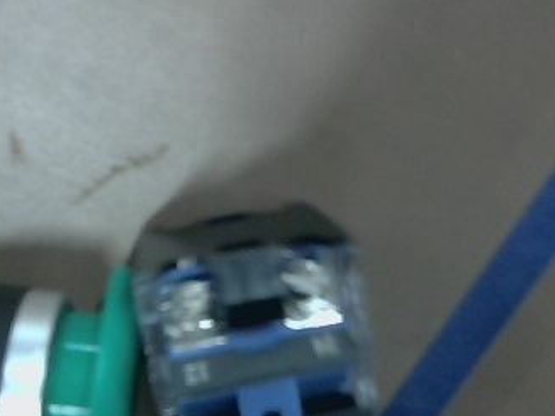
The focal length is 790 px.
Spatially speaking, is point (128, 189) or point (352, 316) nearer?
point (352, 316)

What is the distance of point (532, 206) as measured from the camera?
142 mm

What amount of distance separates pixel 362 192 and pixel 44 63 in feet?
0.189

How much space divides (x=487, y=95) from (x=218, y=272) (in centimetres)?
5.9

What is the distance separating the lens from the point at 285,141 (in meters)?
0.134

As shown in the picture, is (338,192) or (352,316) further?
(338,192)

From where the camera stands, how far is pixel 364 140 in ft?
0.445

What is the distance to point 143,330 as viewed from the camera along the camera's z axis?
107mm

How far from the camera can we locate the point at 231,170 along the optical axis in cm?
13.4

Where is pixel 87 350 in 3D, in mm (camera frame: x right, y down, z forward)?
(-28, 21, 114)

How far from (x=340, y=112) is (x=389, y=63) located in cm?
1.1

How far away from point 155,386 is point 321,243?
0.100 feet

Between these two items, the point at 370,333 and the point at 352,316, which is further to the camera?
the point at 370,333

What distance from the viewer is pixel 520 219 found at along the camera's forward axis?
0.468 ft

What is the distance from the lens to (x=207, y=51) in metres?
0.128

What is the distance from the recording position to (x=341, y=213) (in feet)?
0.455

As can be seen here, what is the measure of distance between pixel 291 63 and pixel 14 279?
0.061m

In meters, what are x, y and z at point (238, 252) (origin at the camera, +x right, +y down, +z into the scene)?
(-0.006, 0.006, 0.111)

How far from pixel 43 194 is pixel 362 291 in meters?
0.059

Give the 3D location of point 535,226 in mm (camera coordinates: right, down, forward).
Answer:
(46, 3, 144)

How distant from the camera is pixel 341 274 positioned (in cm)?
11.3
